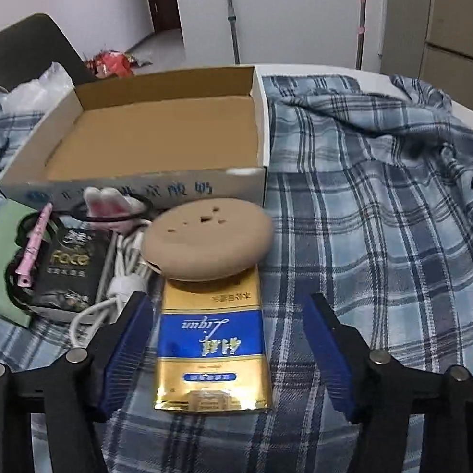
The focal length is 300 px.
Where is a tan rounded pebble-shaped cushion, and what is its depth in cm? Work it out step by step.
Location: (202, 239)
Opposite edges: (141, 247), (272, 232)
Span in the image = √((272 − 141)² + (247 − 232)²) = 132 px
Physical span ≈ 7.4 cm
Depth = focal length × physical span / span in the image = 300 × 7.4 / 132 = 16.8 cm
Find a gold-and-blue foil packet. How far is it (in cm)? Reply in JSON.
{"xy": [211, 350], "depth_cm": 13.6}
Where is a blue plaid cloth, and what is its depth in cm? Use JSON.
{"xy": [397, 213], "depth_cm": 20.3}
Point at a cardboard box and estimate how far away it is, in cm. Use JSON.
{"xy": [173, 138], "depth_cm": 28.3}
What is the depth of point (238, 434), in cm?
12.0
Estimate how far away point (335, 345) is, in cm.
7.7
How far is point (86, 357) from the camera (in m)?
0.069
